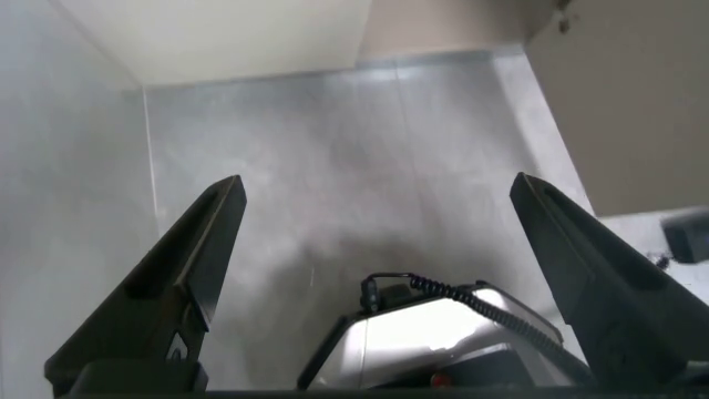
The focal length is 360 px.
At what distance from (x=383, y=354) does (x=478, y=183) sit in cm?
48.9

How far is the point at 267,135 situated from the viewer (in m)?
0.782

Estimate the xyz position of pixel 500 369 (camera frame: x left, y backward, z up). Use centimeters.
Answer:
(-22.3, -54.9, -25.5)

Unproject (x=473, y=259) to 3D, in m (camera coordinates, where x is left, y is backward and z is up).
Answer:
(-0.273, -0.826, -0.131)

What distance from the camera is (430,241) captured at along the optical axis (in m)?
0.814

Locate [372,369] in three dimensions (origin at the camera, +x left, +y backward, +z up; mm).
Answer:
(-27, -523, -242)

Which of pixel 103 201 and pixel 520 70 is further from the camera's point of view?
pixel 520 70

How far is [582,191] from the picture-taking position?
0.882 m

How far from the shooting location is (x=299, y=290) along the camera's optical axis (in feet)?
2.477

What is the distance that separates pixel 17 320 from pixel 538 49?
0.965 meters

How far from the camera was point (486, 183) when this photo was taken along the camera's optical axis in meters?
0.857

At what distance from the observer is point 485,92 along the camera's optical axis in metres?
0.891

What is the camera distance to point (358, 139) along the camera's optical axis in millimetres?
818

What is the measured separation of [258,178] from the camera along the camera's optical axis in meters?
0.764

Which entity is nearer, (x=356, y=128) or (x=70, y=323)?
(x=70, y=323)

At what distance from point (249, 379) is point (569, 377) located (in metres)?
0.579

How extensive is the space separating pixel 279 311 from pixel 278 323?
2.3 centimetres

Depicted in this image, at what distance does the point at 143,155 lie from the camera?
70.3cm

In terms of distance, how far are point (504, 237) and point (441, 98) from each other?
0.363 metres

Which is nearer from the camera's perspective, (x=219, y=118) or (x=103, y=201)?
(x=103, y=201)

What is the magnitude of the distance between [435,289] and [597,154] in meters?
0.432
